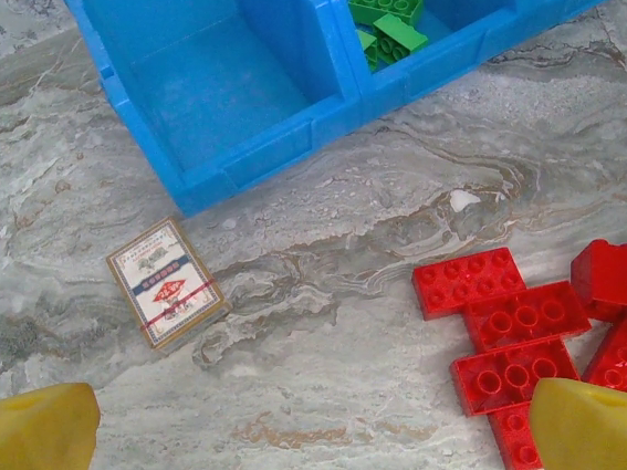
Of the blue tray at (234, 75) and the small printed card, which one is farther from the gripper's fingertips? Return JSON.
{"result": "blue tray"}
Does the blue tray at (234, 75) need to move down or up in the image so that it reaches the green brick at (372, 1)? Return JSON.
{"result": "up"}
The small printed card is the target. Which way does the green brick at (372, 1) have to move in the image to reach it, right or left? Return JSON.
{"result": "left"}
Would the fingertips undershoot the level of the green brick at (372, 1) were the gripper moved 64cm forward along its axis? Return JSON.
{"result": false}
